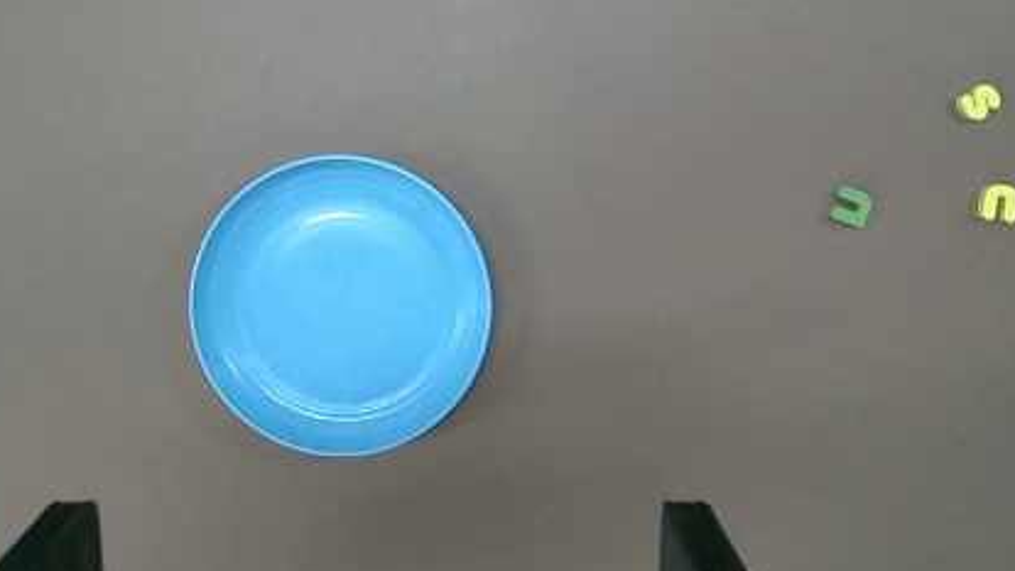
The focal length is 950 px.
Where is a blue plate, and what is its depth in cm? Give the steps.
Position in the image: (342, 285)
Edges: (190, 305), (491, 305)
Span in pixels = 491 - 190 = 301 px
Real span ≈ 19.7 cm
Distance from the camera = focal length * real span / span in pixels = 950 * 19.7 / 301 = 62.2 cm
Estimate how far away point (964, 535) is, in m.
0.639
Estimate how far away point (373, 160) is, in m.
0.615
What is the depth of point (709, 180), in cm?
63.6
